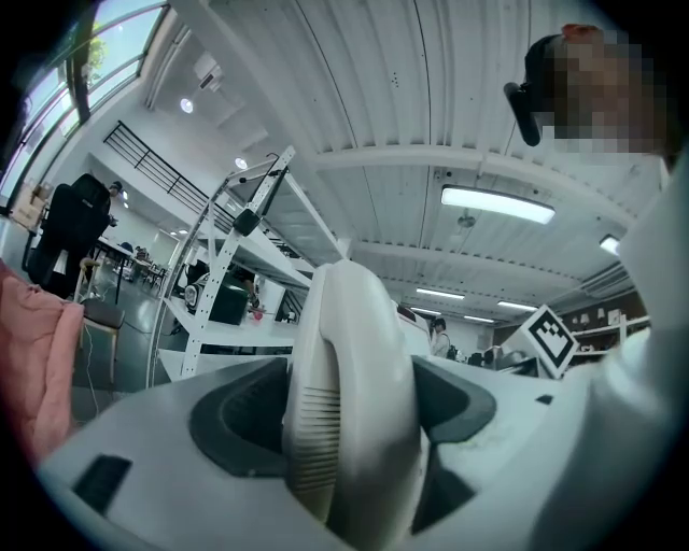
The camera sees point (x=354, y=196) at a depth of 2.17 metres.
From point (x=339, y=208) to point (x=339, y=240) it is 0.62 metres.
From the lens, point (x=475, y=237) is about 2.07 metres away.
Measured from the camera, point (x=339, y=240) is 2.80 metres away.
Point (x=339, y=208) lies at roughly 2.33 metres from the camera.
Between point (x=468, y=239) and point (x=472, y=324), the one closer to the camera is point (x=468, y=239).
